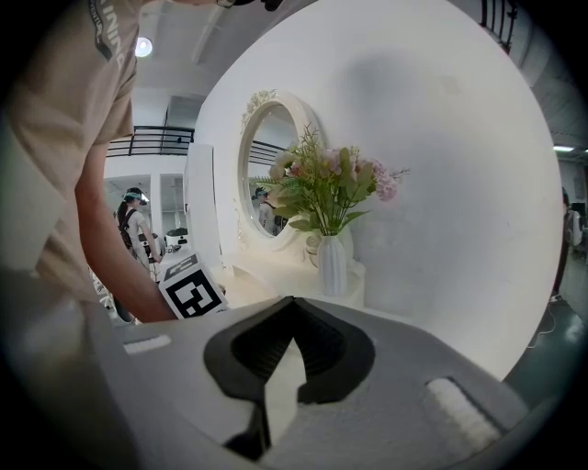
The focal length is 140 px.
<question>The surface at 176,215 and the surface at 214,251: which of them is farther from the lens?</question>
<answer>surface at 176,215</answer>
<question>What depth would a depth sensor at the camera report for the surface at 193,188, in centimeters? A rough figure will do. Leave out the unit.</question>
<answer>116</answer>
<question>distance camera the surface at 246,199
I need it in centimeters. A rough figure will do. Leave out the unit.</question>
<answer>71</answer>
<question>How far does the surface at 337,282 sit from the surface at 214,251, in centimeters? A rough figure will do. Leave out the unit.</question>
<answer>137</answer>
<question>What distance separates the surface at 186,312 from the camera, in centimeters? A rough figure will do. Leave out the unit.</question>
<answer>13</answer>
<question>The surface at 351,107: less than 60 cm from camera?</question>
<answer>Yes.</answer>
<question>the camera and the surface at 337,282 more than 20 cm apart?</question>
<answer>Yes.</answer>
<question>Now find how far the surface at 193,188 is from the surface at 246,199. I need it in centimeters. A rough figure will do. Leave out the unit.</question>
<answer>90</answer>
